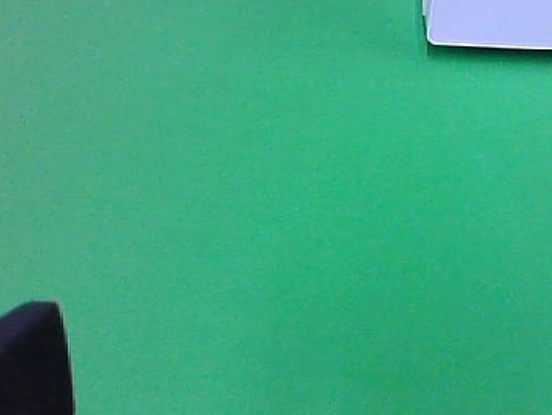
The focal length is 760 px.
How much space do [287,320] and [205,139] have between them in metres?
0.143

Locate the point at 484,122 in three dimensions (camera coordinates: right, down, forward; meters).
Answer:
(0.137, -0.055, 0.486)

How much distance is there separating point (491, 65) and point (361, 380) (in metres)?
0.254

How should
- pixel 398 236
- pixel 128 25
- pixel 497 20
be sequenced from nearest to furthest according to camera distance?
1. pixel 398 236
2. pixel 497 20
3. pixel 128 25

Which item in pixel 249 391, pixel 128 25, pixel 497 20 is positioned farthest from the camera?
pixel 128 25

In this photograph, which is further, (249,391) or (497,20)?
(497,20)

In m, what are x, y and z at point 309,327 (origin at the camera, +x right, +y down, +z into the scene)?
(0.018, 0.063, 0.405)

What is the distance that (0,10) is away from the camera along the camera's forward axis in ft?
1.934

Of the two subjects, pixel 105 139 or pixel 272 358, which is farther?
pixel 105 139

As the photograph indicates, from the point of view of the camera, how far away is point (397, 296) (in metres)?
0.411

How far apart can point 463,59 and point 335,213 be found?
165 mm

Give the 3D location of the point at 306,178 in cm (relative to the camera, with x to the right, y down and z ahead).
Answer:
(1.8, -1.8, 46.7)

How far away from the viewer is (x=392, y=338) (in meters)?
0.396

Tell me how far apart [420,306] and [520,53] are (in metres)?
0.223

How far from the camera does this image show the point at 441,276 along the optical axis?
0.417 meters

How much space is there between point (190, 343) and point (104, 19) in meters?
0.282

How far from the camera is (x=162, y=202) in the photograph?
46.3 cm

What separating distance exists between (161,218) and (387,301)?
14.2 centimetres

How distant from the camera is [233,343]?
1.322 feet

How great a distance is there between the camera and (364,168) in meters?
0.468

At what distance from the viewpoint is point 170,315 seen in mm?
416

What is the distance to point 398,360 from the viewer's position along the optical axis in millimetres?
388

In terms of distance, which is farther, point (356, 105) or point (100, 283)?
point (356, 105)
